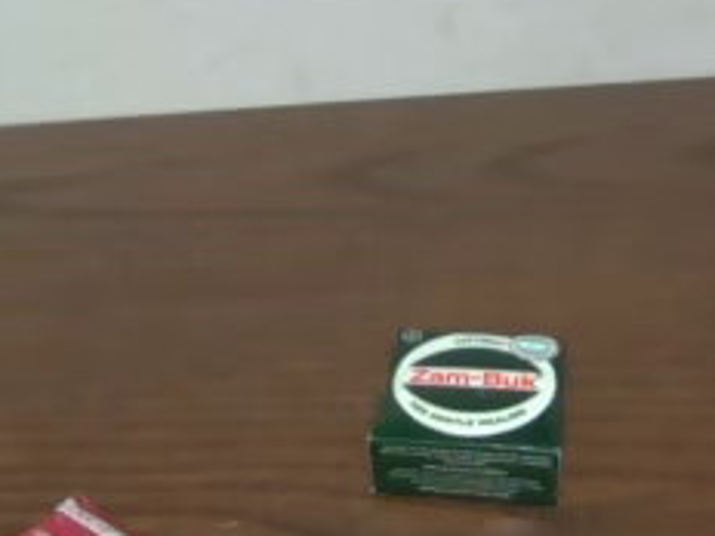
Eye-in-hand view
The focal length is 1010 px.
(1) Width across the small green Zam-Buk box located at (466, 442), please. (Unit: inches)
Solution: Looks like 2.3 inches.
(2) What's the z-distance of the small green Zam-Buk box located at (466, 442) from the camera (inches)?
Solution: Looks like 12.6 inches.
